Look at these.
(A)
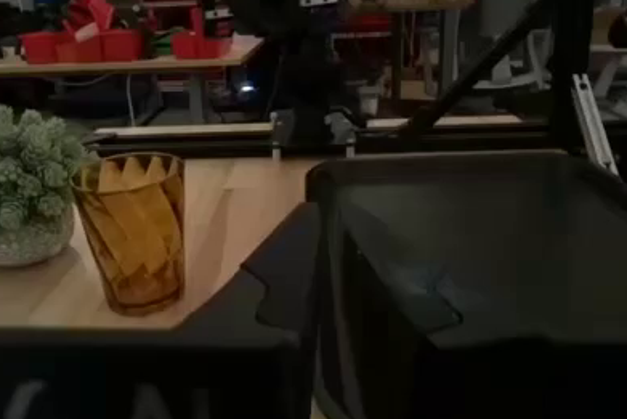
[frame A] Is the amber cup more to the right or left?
left
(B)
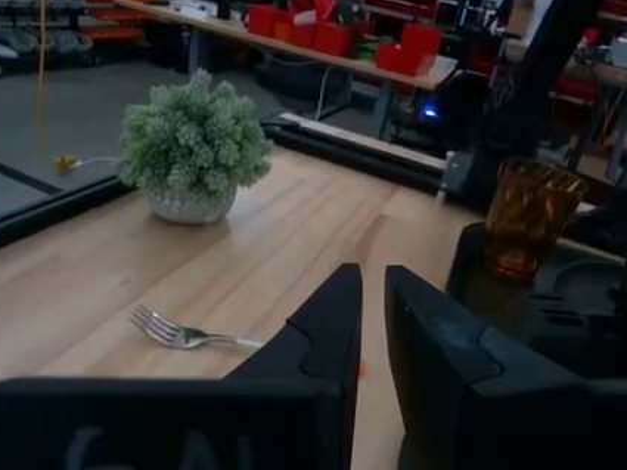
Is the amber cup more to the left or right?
right
